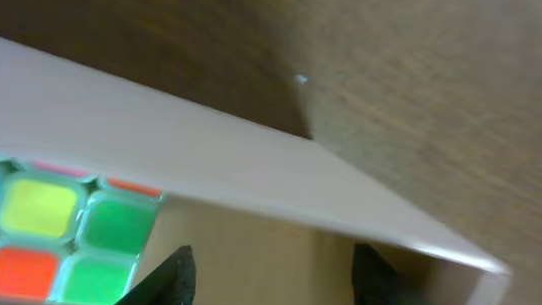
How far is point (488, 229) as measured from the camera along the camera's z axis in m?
0.227

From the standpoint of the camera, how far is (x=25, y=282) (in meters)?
0.086

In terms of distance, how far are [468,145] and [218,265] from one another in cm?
16.3

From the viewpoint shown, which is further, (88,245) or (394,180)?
(394,180)

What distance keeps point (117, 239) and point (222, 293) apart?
0.331 feet

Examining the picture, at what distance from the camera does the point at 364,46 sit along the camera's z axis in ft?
0.523

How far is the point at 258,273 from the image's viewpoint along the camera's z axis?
17.9 cm

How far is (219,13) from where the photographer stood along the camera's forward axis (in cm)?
13.5

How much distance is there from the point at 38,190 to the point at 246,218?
3.97 inches

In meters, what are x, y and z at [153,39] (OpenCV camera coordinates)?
(-0.048, -0.046, 0.131)

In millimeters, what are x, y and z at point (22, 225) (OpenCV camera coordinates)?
(-63, 19, 81)

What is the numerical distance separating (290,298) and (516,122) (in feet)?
0.581

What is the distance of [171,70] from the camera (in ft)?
0.447

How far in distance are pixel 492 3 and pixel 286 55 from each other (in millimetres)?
120

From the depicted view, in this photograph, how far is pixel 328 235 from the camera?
0.187m

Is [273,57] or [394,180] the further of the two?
[394,180]

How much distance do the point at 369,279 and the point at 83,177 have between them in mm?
75

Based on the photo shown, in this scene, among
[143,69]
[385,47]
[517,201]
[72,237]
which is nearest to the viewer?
[72,237]

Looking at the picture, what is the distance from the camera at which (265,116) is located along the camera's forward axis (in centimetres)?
15.5

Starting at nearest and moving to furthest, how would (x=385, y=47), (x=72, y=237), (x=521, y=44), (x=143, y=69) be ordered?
(x=72, y=237), (x=143, y=69), (x=385, y=47), (x=521, y=44)

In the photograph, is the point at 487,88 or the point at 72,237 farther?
the point at 487,88

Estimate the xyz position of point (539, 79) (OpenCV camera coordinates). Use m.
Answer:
(0.165, -0.045, 0.201)

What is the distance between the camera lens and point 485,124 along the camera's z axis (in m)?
0.198
